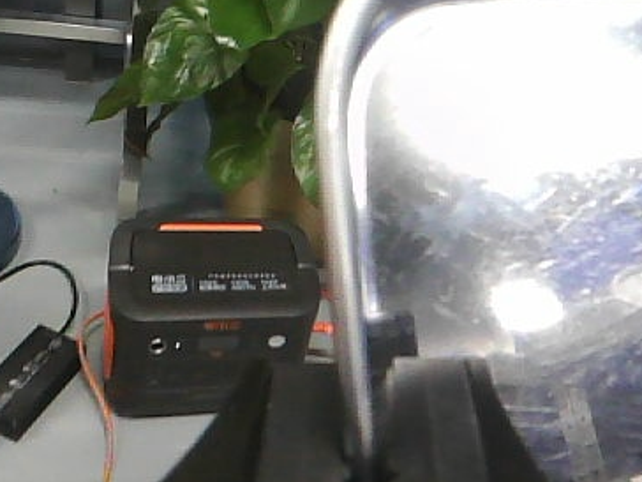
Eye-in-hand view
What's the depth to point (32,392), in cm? 130.2 cm
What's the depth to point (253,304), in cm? 123.7 cm
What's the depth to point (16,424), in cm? 127.4 cm
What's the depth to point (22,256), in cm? 154.4 cm
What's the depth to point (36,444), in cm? 128.8 cm
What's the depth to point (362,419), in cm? 10.5 cm
